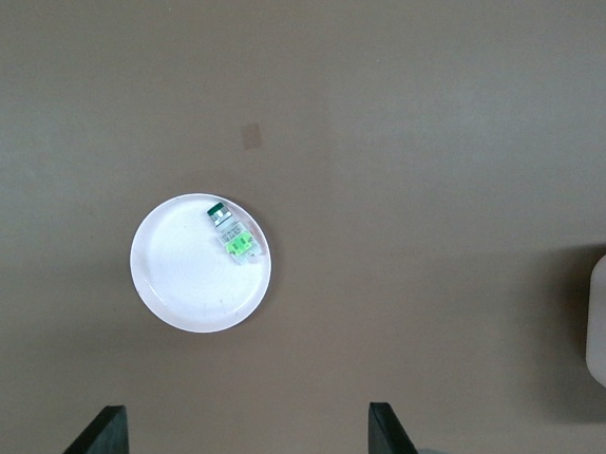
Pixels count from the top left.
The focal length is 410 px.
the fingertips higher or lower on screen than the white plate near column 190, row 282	lower
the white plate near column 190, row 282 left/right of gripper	left
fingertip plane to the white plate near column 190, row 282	15.6 inches
